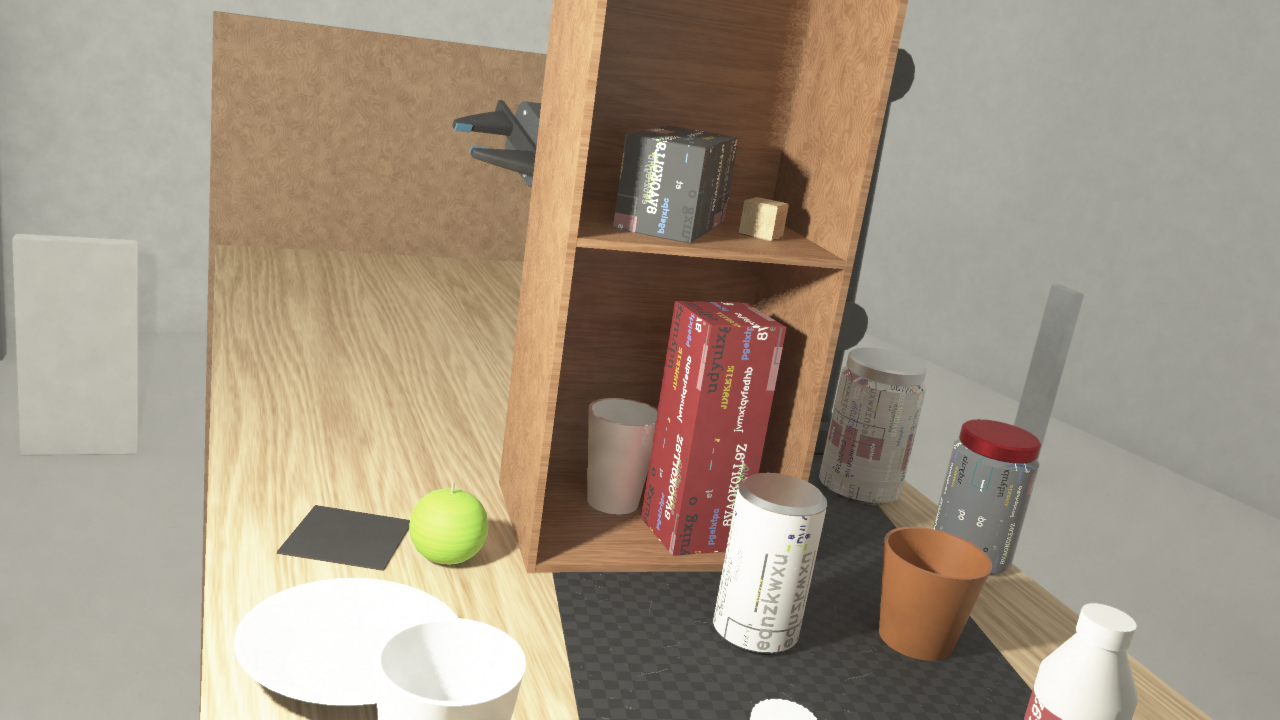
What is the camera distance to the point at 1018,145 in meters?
4.64

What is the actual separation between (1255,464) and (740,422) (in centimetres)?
367.5

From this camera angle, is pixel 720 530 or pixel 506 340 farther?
pixel 506 340

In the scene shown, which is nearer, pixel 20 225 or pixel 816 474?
pixel 816 474

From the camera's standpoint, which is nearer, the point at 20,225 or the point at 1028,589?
the point at 1028,589

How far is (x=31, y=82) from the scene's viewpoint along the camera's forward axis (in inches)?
137.95

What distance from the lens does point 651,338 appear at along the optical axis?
3.292 feet

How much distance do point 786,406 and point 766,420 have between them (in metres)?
0.04

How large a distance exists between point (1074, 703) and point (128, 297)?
2.80 metres

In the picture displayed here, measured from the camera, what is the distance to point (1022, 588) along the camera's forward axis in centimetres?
96.2

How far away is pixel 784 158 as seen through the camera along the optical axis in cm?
96.7

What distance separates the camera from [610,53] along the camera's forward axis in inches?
35.67

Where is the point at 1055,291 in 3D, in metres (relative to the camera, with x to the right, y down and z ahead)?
(1.438, -0.237, 3.706)

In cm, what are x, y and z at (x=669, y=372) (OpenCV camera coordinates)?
(2.5, 1.1, 91.6)

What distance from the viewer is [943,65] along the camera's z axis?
4966 mm

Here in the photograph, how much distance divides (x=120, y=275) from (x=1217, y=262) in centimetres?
367.5

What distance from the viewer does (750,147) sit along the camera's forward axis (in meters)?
0.97

